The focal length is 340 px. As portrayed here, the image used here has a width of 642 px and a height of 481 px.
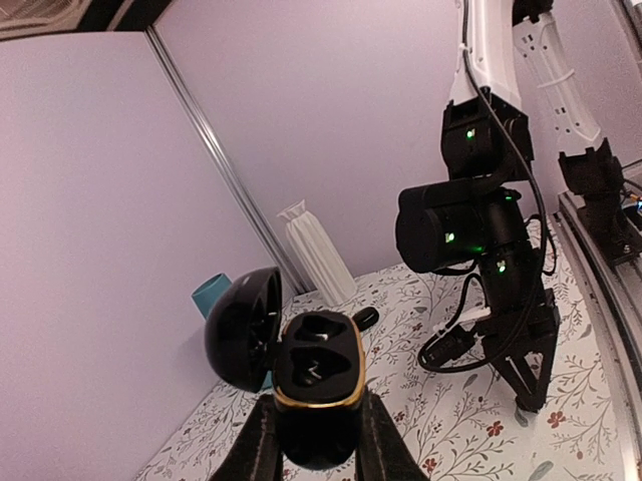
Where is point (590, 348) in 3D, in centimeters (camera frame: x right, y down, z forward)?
(29.4, 12.1, 27.5)

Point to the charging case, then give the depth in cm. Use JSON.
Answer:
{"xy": [317, 376], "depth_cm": 8.2}

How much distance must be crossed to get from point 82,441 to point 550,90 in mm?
907

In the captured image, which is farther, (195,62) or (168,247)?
(195,62)

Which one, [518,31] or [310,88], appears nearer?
[518,31]

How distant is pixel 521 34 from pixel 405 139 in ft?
1.243

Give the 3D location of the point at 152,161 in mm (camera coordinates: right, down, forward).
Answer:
(-400, -180, 753)

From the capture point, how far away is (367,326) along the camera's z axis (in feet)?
1.961

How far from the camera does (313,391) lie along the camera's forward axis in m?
0.072

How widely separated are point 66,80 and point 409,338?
35.29 inches

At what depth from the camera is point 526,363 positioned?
0.850 feet

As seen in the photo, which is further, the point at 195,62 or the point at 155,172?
the point at 195,62

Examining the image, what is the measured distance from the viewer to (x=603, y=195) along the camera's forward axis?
14.75 inches

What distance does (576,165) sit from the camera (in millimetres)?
378

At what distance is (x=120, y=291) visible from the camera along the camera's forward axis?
597mm

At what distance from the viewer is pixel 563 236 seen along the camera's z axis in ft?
1.594

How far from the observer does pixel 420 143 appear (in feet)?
2.283

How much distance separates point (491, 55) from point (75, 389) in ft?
2.493
